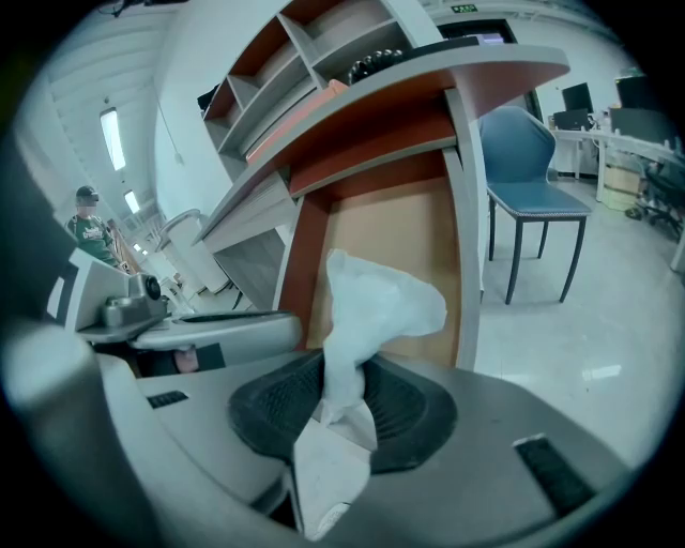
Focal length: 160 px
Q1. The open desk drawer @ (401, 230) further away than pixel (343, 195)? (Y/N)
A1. N

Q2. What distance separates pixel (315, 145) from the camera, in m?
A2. Roughly 0.155 m

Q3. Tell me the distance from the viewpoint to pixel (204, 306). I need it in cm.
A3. Roughly 140.7 cm

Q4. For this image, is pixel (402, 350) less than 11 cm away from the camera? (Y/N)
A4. N

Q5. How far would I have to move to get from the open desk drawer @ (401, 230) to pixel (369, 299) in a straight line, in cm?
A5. Roughly 11.9 cm

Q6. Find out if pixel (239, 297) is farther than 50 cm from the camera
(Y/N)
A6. Y

